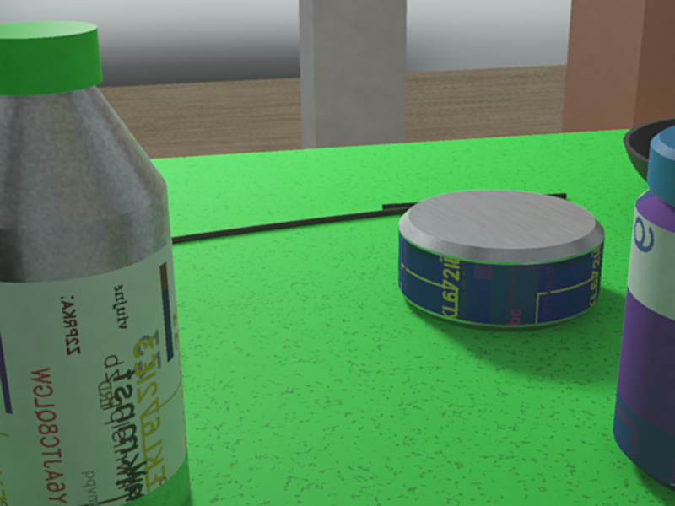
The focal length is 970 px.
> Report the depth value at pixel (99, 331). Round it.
about 0.23 m
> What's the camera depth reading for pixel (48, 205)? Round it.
about 0.22 m
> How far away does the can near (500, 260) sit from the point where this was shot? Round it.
about 0.37 m
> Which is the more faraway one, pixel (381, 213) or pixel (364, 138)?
pixel (364, 138)
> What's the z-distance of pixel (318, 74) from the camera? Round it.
about 2.62 m
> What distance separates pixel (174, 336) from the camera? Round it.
about 0.26 m
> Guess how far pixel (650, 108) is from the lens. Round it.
about 1.75 m
